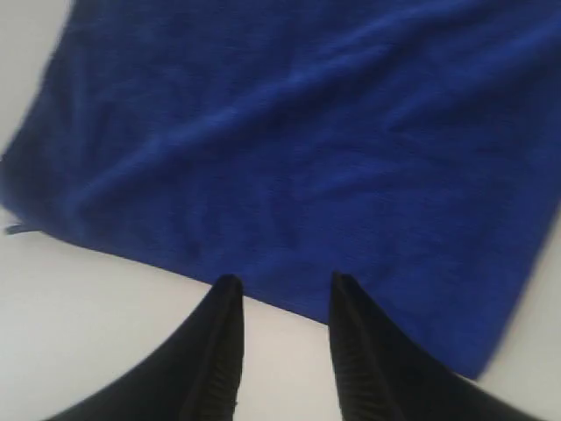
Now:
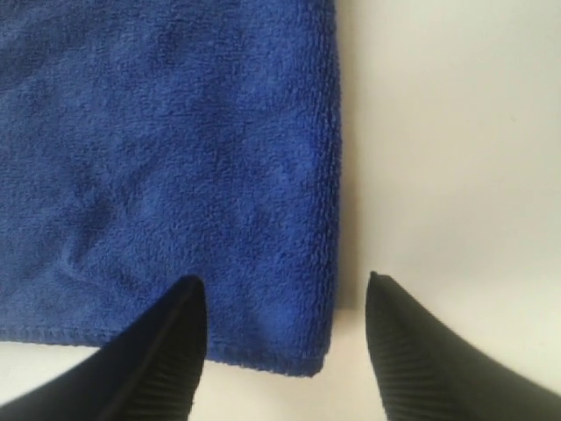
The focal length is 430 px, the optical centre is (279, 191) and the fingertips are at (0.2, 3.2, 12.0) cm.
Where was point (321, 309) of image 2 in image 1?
[488, 352]
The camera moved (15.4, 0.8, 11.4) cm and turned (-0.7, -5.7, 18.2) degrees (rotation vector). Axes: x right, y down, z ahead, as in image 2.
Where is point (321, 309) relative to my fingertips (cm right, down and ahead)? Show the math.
Match in image 1: (488, 352)
Lens distortion: small
Corrected for the turn = (488, 352) rotated by (0.7, 5.7, -18.2) degrees = (585, 271)
Disparity in x = 585 - 321 = 264 px
Pixels from centre = 585 - 279 = 306 px
Depth = (focal length * move right - pixels from centre * move ahead) / disparity = (430 * 15.4 - 306 * 11.4) / 264 = (6622 - 3488.4) / 264 = 3133.6 / 264 = 11.9 cm
Right of the camera = (x - centre x) * depth / focal length = (321 - 279) * 11.9 / 430 = 1.2 cm
Down from the camera = (y - centre y) * depth / focal length = (309 - 191) * 11.9 / 430 = 3.3 cm
From the fingertips = (right, down, depth) - fingertips = (1.2, 3.3, 11.9) - (0.2, 3.2, 12.0) = (1.0, 0.1, -0.1) cm
Between the fingers? yes
